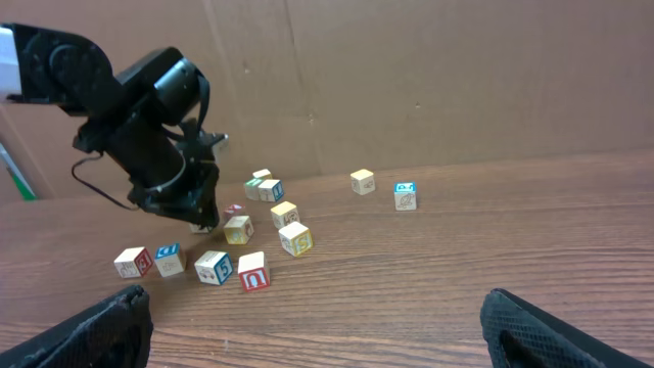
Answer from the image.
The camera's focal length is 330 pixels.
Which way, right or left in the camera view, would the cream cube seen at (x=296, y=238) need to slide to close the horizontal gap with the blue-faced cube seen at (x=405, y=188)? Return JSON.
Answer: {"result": "right"}
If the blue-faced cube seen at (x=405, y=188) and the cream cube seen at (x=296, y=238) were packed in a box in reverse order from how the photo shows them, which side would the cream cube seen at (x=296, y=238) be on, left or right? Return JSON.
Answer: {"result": "right"}
